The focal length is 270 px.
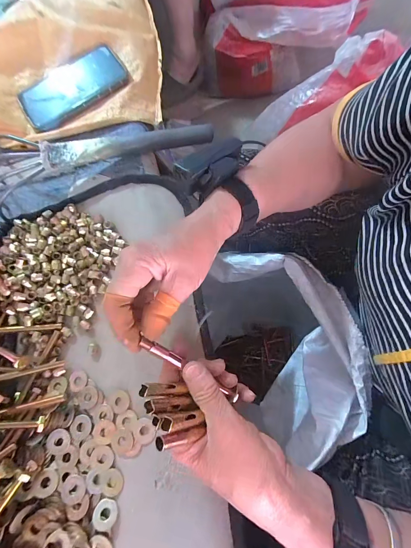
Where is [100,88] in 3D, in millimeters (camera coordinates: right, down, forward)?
(-155, -273, 393)

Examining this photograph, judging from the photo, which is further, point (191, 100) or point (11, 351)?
point (191, 100)

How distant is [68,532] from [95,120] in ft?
1.528

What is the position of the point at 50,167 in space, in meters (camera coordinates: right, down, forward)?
(-0.191, -0.131, 0.328)

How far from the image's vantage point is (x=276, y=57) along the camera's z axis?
0.838m

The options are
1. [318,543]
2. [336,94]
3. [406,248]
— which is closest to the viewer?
[318,543]

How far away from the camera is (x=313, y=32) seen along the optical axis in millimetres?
756

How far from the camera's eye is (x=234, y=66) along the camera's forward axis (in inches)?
33.98

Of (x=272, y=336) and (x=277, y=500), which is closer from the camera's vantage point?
(x=277, y=500)

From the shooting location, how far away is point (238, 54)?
0.817 meters

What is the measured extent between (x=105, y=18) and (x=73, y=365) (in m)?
0.519

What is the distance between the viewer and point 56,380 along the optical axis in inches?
11.25

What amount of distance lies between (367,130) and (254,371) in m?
0.562

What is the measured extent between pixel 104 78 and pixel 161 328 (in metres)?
0.397

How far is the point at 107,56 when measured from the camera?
40.0 centimetres

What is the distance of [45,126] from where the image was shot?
39.5cm

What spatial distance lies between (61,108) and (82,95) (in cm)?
3.6

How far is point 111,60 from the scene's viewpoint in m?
0.396

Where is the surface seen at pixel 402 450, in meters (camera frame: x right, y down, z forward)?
(0.214, 0.192, 0.289)

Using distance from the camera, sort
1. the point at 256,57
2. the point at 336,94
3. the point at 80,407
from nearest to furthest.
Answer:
the point at 80,407 < the point at 336,94 < the point at 256,57

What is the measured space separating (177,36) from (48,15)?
572 millimetres

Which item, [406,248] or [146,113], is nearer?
[406,248]

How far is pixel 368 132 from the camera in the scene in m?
0.247
